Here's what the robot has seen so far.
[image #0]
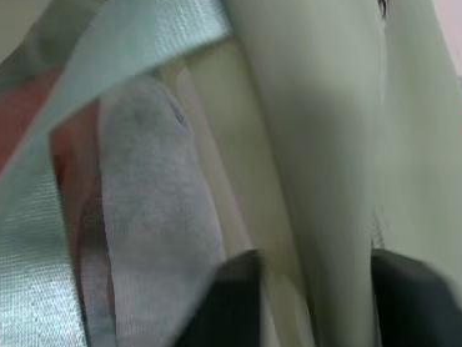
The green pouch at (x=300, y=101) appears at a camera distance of 0.08 m.
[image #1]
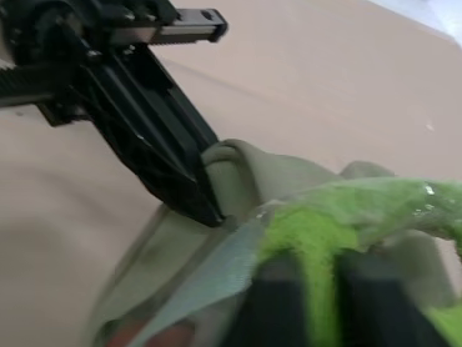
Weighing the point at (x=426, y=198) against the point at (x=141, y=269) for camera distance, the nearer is the point at (x=426, y=198).
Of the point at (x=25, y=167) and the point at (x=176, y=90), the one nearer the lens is the point at (x=176, y=90).
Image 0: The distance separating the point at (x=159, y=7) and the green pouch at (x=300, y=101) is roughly 0.03 m.
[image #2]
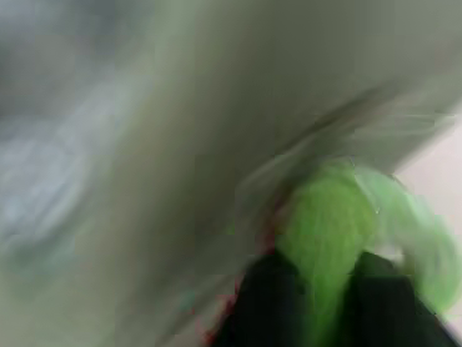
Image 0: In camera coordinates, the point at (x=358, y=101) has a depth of 0.08 m.
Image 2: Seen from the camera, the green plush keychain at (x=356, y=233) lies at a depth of 0.08 m.
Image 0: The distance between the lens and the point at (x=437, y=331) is 0.06 m.
